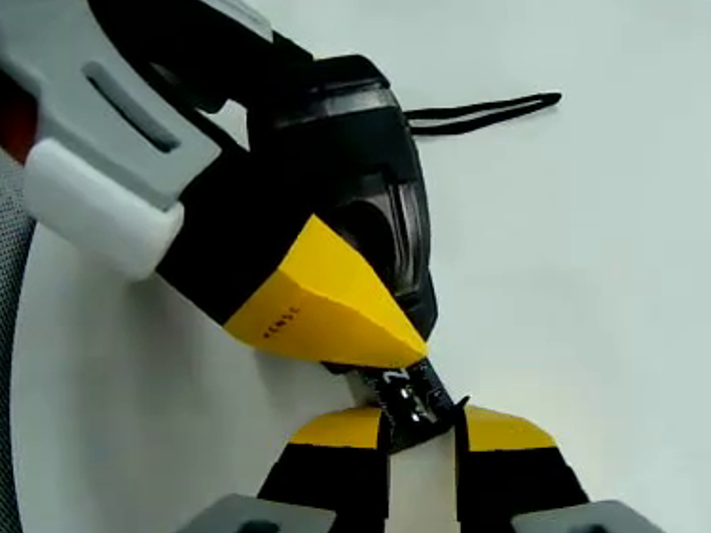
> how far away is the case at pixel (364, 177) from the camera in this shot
92 mm
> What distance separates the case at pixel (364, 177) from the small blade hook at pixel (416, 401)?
70 mm
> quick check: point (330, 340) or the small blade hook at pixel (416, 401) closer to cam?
point (330, 340)
